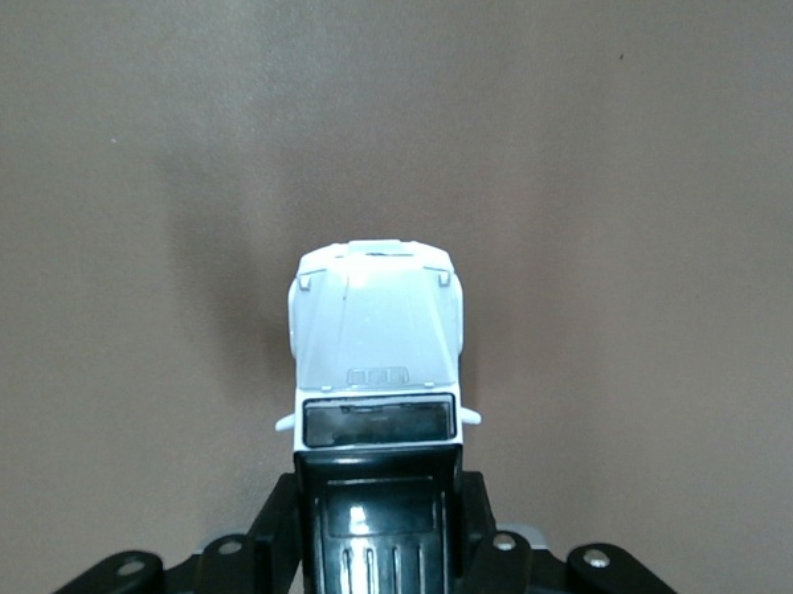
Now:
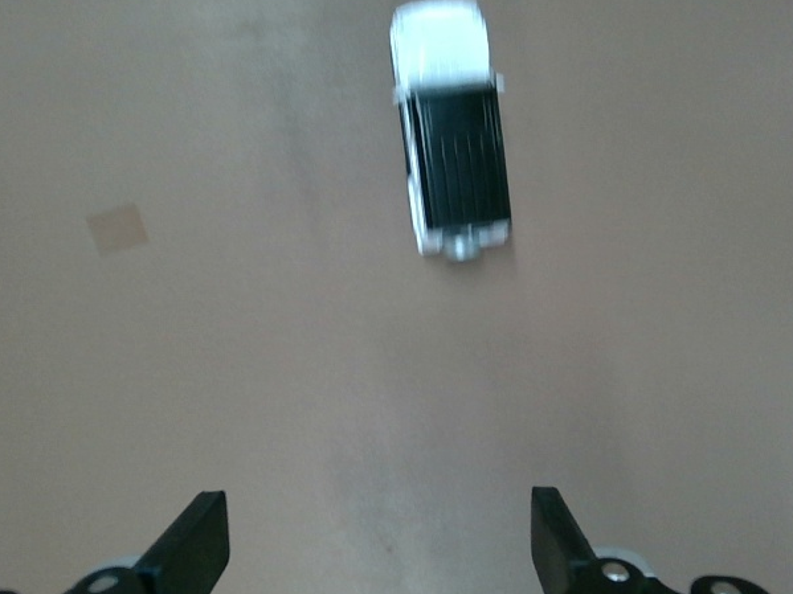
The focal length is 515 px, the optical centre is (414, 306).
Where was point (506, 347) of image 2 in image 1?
out of view
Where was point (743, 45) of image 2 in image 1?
out of view
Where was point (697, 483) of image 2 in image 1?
out of view
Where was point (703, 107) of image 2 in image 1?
out of view
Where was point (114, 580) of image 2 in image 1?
on the gripper
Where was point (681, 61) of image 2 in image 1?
out of view
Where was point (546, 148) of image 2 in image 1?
[579, 409]
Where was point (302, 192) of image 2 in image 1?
[172, 433]
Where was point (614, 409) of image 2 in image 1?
out of view
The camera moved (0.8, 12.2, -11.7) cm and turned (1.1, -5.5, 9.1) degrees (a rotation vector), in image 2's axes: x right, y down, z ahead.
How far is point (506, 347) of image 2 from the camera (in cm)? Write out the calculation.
Match in image 1: out of view, so can't triangulate
Estimated depth: about 31.1 cm
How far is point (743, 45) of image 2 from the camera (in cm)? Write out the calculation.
Match in image 1: out of view, so can't triangulate
Estimated depth: about 29.8 cm
